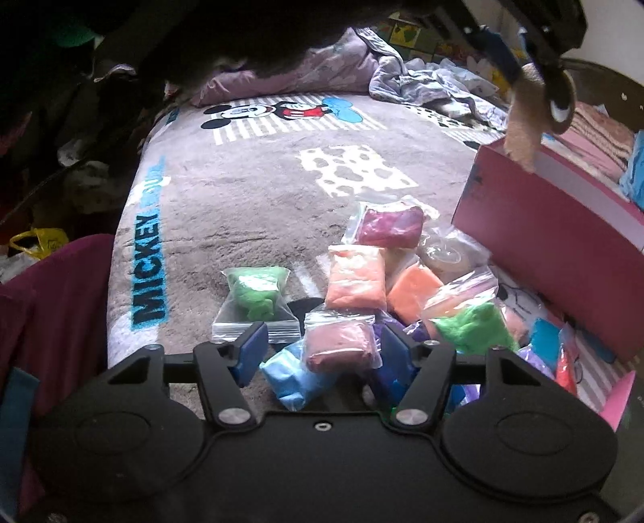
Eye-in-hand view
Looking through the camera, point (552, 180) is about 13.6 in away.
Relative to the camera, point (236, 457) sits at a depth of 1.8 in.
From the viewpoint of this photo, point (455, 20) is 4.5 in away.
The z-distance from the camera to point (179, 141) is 18.7 in.
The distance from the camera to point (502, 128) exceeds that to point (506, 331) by 23.8 in.
